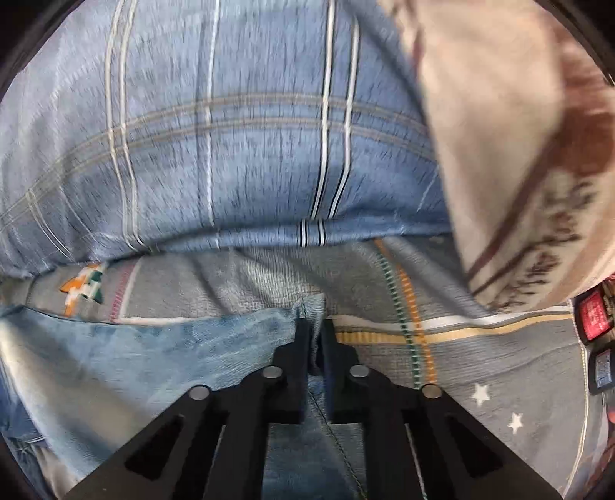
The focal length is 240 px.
> Say whether the surface at x=169, y=285 is located less than 70 mm from the camera that shot this. (yes/no)
No
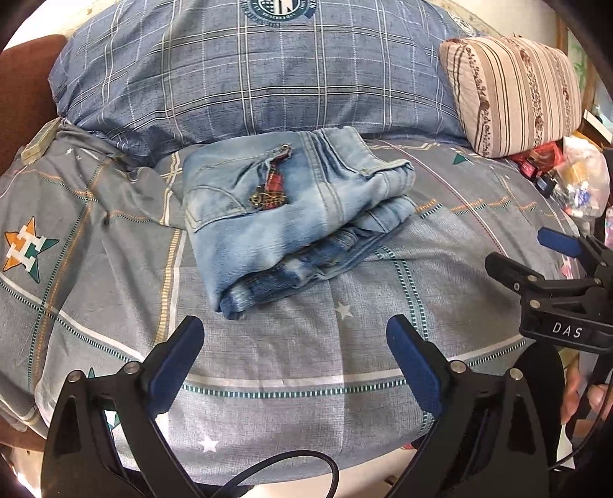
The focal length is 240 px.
> Say whether the surface at x=244, y=116 is located less than 200 mm from the camera that shot this. (yes/no)
No
